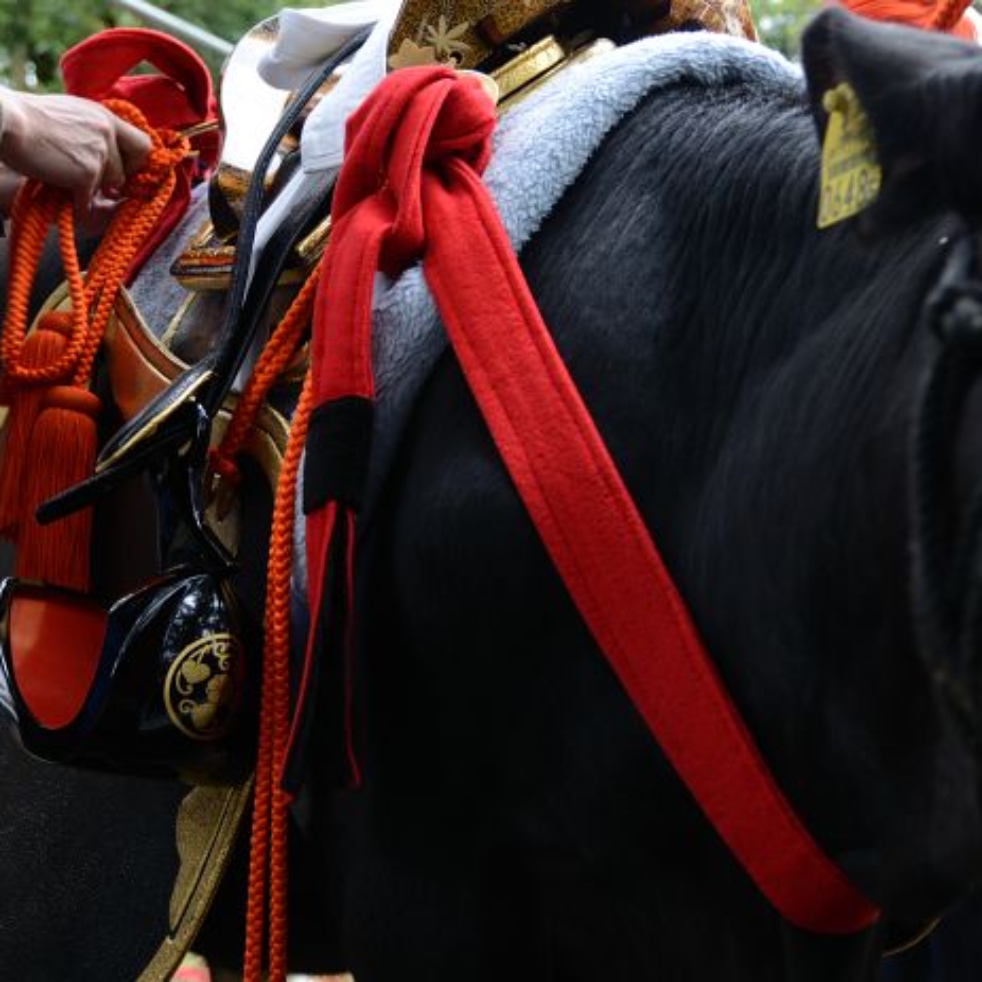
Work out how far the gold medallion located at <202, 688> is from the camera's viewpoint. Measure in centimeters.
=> approximately 197.4 centimeters
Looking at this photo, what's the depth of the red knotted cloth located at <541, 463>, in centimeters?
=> approximately 179.0 centimeters
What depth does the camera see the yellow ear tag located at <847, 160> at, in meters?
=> approximately 1.697 meters
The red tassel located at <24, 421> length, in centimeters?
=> approximately 19.4 centimeters
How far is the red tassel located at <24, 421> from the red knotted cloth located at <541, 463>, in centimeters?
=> approximately 63.3 centimeters
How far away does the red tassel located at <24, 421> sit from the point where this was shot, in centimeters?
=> approximately 222.6 centimeters
